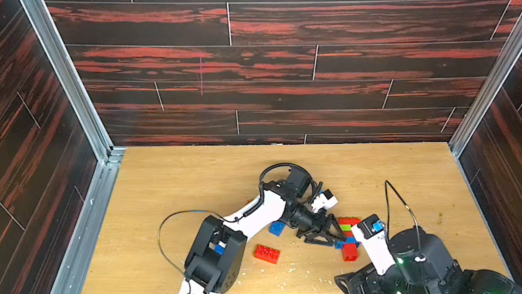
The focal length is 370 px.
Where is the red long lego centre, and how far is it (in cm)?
(262, 252), 96.7 cm
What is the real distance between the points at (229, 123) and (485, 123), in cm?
78.2
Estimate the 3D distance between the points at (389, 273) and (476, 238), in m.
0.581
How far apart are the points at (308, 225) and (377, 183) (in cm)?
33.9
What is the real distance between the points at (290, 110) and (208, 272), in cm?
62.7
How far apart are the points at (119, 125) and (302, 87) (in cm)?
60.3
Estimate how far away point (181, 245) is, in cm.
100.8
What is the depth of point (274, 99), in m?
1.097
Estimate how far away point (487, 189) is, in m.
1.096
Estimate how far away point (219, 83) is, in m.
1.047
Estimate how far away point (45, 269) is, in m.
0.946
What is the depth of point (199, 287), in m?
0.686
